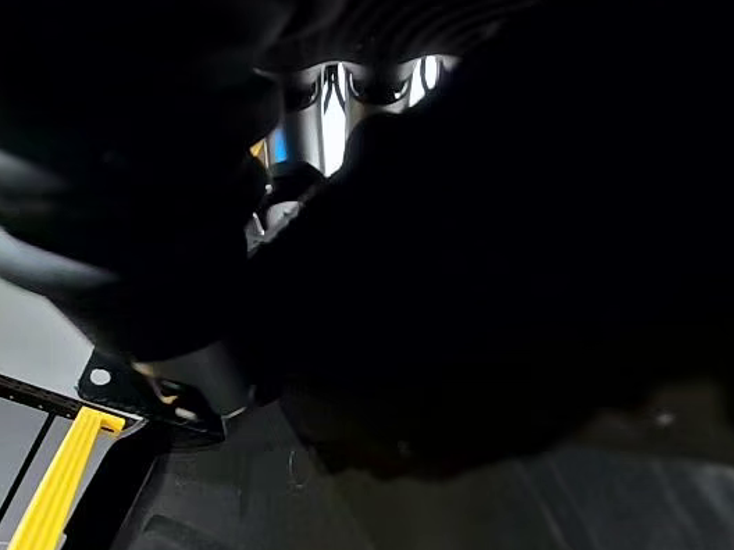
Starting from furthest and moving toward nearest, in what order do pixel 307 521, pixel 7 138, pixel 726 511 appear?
pixel 307 521, pixel 726 511, pixel 7 138

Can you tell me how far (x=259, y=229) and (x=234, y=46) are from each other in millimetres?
61

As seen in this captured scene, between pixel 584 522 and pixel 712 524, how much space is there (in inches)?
0.68

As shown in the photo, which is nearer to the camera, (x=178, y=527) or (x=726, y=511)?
(x=726, y=511)

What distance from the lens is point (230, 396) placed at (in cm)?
8.9

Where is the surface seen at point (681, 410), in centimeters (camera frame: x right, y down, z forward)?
(5.2, 2.3, 7.3)

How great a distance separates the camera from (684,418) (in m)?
0.073

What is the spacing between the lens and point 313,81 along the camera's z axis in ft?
0.370

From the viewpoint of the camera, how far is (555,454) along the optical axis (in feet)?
0.253

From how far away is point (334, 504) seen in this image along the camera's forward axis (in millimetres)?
87

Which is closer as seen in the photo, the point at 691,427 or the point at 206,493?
the point at 691,427

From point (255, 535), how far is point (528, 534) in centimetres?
5.7

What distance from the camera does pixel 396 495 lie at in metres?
0.083

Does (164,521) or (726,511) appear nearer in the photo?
(726,511)

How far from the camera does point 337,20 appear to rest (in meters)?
0.072

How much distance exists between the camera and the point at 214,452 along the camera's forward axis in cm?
10.3

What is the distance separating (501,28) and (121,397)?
131 millimetres

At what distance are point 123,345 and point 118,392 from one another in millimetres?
61

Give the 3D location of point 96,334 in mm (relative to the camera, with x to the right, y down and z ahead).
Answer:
(-46, 10, 68)

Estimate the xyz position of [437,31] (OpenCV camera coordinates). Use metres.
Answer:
(0.012, -0.044, 0.075)

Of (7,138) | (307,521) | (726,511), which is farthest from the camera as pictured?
(307,521)

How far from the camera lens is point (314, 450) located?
0.092 meters
